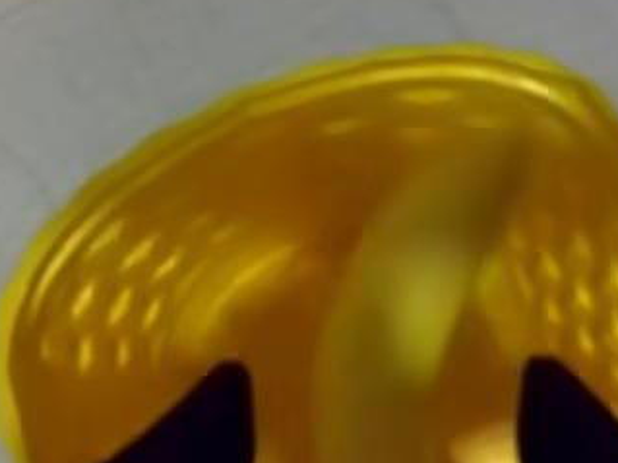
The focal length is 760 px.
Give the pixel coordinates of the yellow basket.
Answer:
(111, 297)

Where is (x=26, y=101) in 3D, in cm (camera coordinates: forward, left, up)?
(31.9, 12.8, 5.8)

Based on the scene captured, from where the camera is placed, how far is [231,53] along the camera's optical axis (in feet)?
1.025

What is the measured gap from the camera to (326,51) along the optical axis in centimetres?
30.9

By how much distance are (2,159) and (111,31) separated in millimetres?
74

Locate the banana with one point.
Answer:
(411, 297)

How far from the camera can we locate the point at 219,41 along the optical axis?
314 mm

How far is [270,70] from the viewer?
0.309 metres

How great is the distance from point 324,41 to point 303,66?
0.014m

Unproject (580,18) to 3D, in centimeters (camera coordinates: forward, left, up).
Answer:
(30.0, -11.5, 9.3)

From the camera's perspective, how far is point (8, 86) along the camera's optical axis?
322mm

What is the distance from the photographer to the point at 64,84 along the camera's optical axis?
318 mm

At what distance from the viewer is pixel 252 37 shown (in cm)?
31.3

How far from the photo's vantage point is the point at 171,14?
319 mm

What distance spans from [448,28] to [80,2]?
16.7 centimetres

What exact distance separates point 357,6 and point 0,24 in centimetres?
16.9
